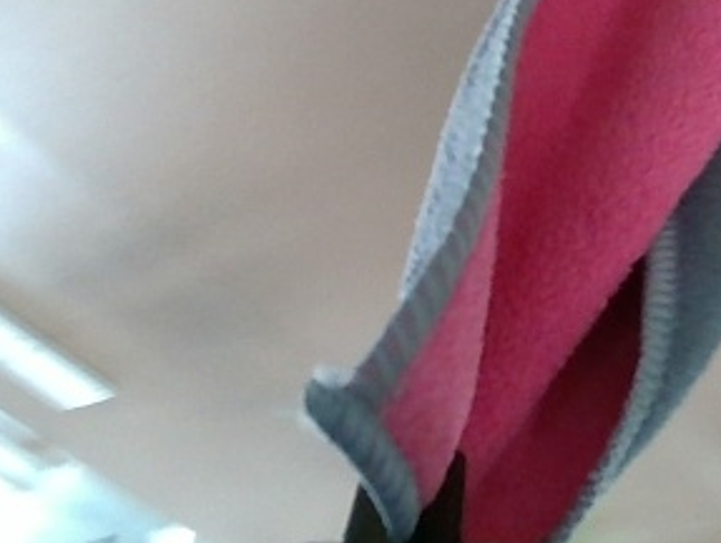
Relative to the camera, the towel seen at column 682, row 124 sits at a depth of 0.18 metres.
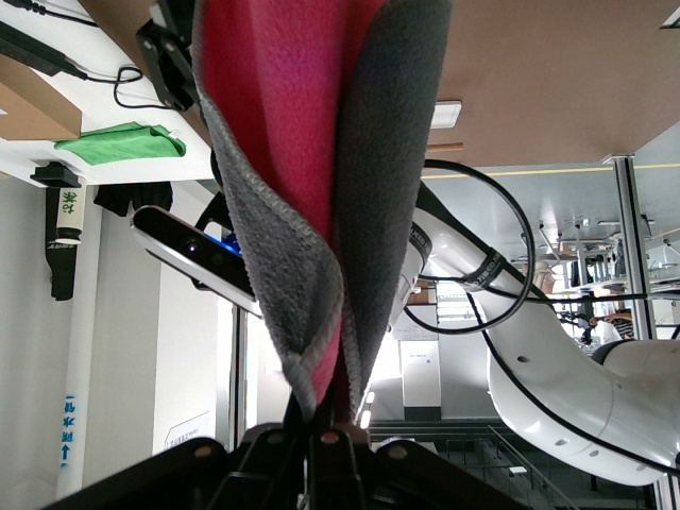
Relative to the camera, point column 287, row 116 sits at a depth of 0.13 metres.
